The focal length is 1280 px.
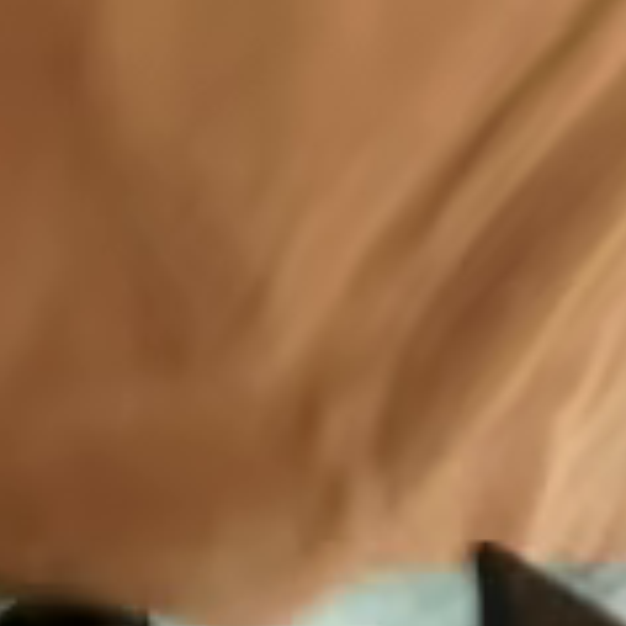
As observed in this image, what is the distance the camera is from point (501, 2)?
168 millimetres

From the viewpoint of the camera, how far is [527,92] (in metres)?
0.180

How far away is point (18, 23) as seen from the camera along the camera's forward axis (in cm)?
11.7

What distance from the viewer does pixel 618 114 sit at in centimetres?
20.6

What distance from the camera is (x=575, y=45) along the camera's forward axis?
0.184 meters

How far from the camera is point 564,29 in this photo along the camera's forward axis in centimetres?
18.1

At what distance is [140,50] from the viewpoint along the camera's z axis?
0.128 meters

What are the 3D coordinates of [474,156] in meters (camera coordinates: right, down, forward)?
(0.022, -0.022, 0.177)

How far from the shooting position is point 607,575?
319 mm

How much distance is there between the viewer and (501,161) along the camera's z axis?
0.180m
